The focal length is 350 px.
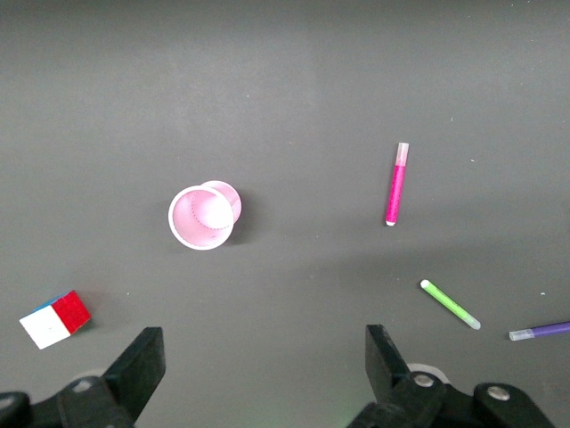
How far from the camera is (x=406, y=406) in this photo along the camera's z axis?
9.3 cm

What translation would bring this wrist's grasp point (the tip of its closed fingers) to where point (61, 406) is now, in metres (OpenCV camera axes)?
(-0.053, -0.009, -0.068)

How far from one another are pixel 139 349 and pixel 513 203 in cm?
61.3

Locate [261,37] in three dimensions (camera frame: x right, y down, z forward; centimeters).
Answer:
(-4.0, -27.0, 51.5)

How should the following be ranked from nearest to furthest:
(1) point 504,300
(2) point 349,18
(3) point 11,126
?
1. (2) point 349,18
2. (3) point 11,126
3. (1) point 504,300

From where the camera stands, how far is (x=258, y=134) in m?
0.55

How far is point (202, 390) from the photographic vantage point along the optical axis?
2.114 feet

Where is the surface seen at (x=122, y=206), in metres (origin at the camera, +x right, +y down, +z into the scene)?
(-0.275, -0.019, 0.571)

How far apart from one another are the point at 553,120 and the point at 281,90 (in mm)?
427

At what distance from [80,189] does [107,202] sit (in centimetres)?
4.8

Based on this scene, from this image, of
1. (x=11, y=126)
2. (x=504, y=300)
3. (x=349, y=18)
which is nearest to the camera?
(x=349, y=18)

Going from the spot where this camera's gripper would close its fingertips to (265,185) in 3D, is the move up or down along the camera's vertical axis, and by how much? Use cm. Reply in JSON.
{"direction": "up", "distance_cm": 11.4}

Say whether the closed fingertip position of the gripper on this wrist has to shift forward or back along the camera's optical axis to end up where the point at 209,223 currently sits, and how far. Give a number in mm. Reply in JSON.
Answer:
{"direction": "forward", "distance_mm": 401}

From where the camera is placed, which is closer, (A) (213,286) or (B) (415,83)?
(B) (415,83)

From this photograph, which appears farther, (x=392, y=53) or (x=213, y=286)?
(x=213, y=286)

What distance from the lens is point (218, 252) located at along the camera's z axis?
58.7 centimetres

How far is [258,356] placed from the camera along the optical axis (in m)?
0.63

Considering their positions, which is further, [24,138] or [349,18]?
[24,138]

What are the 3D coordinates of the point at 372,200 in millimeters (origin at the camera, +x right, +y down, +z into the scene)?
(139, -29, 565)

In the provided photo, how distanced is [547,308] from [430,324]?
204 mm

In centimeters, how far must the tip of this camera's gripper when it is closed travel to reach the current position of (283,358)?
50.1

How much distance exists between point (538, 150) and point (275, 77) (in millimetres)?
431

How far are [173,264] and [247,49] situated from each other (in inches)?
14.48

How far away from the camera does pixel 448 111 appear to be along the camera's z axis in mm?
534

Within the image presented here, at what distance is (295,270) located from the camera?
0.59 m

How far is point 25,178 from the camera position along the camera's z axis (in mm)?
563

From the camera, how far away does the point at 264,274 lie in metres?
0.59
